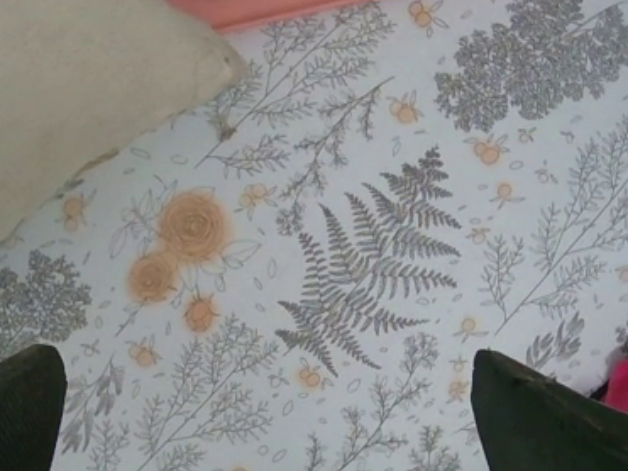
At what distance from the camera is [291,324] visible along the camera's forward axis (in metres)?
0.426

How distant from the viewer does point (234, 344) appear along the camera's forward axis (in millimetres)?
423

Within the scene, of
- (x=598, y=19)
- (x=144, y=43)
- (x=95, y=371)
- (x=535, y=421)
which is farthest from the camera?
(x=598, y=19)

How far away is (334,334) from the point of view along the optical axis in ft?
1.406

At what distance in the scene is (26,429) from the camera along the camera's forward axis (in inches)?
4.65

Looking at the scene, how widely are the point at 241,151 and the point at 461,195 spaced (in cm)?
14.4

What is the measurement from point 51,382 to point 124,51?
8.94 inches

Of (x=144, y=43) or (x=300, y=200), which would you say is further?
(x=300, y=200)

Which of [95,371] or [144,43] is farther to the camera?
[95,371]

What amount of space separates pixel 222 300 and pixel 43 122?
0.163 m

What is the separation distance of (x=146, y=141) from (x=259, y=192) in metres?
0.079

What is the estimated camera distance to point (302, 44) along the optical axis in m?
0.430

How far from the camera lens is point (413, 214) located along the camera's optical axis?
434 millimetres

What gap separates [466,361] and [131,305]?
0.220 m

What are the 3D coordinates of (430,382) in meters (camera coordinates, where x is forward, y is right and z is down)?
(0.433, 0.075, 0.095)

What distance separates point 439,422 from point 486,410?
311 millimetres

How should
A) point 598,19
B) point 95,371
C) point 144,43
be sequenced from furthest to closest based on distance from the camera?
point 598,19, point 95,371, point 144,43

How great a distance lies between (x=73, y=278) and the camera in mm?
416

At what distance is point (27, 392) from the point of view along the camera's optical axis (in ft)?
0.392

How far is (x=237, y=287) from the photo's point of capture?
424 mm

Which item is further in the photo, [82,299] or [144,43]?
[82,299]

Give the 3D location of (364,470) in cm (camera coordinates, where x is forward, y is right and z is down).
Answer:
(42.9, 3.3, 15.3)

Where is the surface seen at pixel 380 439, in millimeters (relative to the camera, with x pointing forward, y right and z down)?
(430, 43, 133)
